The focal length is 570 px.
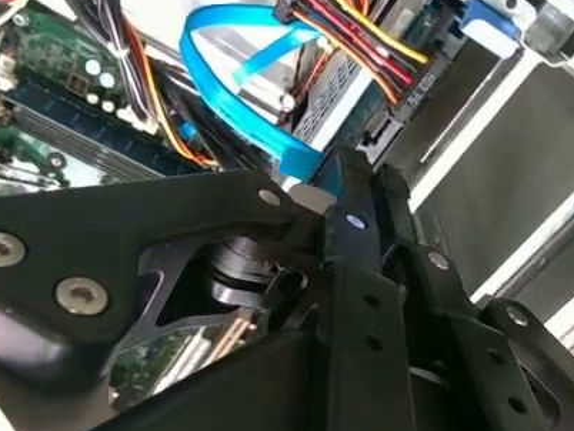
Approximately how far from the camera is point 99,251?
0.080m

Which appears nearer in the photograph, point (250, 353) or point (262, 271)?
point (250, 353)

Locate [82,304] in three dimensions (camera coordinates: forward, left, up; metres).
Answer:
(0.071, 0.025, -0.011)

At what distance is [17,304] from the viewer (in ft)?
0.220

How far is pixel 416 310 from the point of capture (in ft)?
0.369

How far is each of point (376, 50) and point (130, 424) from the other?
0.136 meters

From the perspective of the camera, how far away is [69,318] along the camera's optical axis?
0.069 m

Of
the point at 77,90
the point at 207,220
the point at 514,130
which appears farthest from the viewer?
the point at 77,90

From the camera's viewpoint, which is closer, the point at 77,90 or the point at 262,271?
the point at 262,271

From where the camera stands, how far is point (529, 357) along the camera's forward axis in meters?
0.108

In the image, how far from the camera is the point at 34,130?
1.102ft

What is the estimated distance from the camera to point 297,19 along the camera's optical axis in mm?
176

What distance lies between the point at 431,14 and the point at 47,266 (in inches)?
5.53

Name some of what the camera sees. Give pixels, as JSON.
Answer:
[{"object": "looped flat blue data cable", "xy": [206, 80]}]

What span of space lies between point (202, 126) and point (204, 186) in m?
0.180

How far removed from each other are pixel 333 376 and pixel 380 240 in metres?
0.062

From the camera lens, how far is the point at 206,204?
10.1 centimetres

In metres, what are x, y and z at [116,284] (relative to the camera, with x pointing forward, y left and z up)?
(0.077, 0.023, -0.009)
